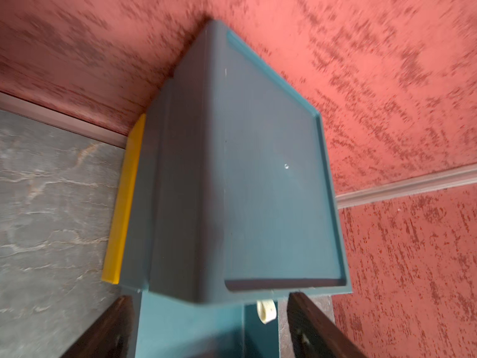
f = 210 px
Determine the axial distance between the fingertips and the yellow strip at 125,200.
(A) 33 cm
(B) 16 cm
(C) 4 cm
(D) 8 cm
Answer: (B)
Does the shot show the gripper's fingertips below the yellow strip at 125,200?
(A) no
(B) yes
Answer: (B)
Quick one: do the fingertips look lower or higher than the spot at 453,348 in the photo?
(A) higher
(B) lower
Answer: (A)
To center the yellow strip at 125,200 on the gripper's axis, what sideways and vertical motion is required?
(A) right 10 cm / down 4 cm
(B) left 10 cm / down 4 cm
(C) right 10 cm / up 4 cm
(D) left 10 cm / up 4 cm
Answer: (B)
